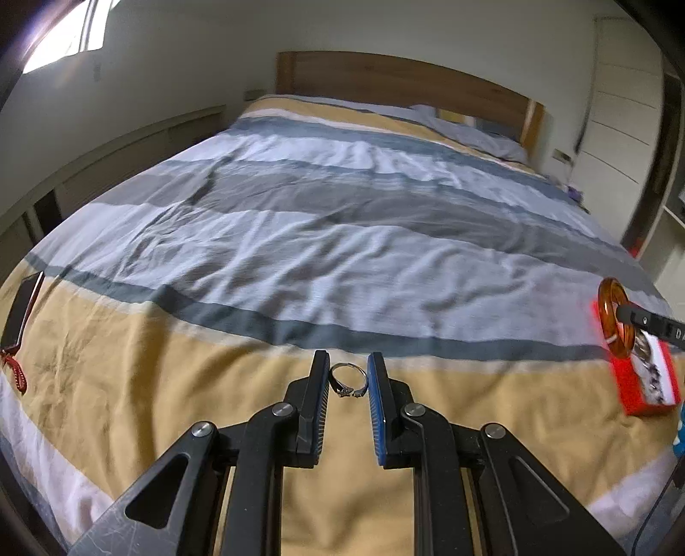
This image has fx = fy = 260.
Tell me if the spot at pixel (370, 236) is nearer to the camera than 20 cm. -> no
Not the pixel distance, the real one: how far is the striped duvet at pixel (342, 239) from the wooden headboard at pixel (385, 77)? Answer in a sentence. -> It's about 162.2 cm.
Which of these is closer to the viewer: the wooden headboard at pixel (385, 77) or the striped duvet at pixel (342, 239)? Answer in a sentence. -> That would be the striped duvet.
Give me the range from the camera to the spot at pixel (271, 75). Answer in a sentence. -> Its depth is about 133.0 cm.
